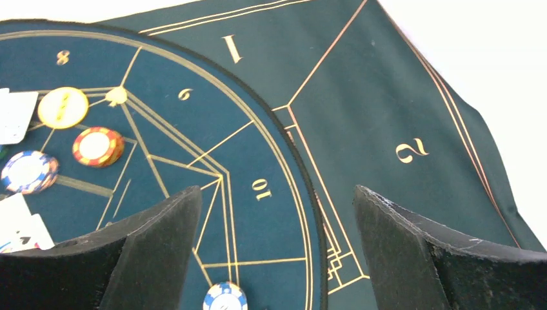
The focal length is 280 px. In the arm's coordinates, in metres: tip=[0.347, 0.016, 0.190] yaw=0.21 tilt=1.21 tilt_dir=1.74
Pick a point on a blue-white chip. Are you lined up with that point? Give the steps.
Blue-white chip: at (224, 297)
Going straight down, the gripper lands at: (262, 243)
Gap right in the picture ~ -0.034 m
Gap up in the picture ~ -0.051 m
Picture right, in the arm's axes = (cos(yaw), sin(yaw)) = (cos(0.21), sin(0.21)) = (0.978, 0.208)
Picture up, in the arm's axes = (-sin(yaw), cos(yaw)) = (-0.208, 0.978)
Move = gap right * picture right + gap up * picture up = -0.034 * (0.978, 0.208) + (-0.051) * (-0.208, 0.978) = (-0.023, -0.057) m
Target = tip + move = (0.347, 0.016) + (-0.023, -0.057) = (0.324, -0.041) m
Distance to move = sqrt((-0.023)**2 + (-0.057)**2) = 0.061 m
Lined up (within 0.02 m)? 0.061 >= 0.02, so no
